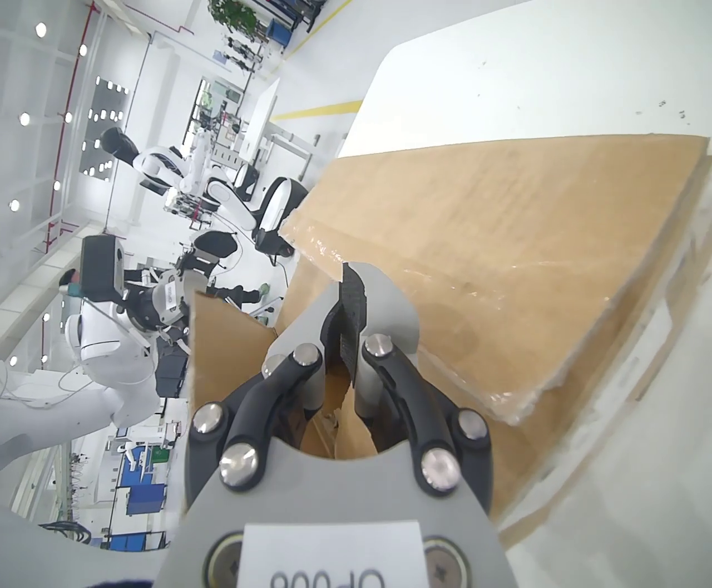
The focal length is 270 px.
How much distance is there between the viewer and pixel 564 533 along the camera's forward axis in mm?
186

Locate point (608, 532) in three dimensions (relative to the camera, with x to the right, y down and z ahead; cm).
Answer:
(19.4, 17.6, 16.4)

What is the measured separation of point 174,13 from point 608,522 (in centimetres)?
781.7

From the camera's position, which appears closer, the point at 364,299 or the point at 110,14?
the point at 364,299

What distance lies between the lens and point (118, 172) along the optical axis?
5.312 metres

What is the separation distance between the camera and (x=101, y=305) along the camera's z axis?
364mm

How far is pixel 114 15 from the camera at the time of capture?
4.710 metres

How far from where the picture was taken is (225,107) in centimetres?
567.9

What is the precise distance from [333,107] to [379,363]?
289.8cm

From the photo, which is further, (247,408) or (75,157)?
(75,157)

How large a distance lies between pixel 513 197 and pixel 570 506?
0.247 metres

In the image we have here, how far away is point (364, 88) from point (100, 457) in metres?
6.605

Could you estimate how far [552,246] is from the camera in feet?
0.325

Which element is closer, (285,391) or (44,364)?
(285,391)

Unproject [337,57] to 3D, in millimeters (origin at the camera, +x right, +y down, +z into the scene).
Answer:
(-51, -2394, 2650)

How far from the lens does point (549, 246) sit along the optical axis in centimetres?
10.0

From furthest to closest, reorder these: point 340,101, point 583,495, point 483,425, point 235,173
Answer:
point 235,173
point 340,101
point 583,495
point 483,425

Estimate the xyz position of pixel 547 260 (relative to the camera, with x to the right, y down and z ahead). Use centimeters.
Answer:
(7.9, -1.0, 9.9)

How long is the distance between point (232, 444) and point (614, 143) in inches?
6.24

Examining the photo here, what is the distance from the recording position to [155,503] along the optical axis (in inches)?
156.67

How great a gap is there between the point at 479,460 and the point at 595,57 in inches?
15.53

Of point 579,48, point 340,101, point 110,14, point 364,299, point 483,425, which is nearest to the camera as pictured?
point 483,425

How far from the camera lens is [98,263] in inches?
10.35
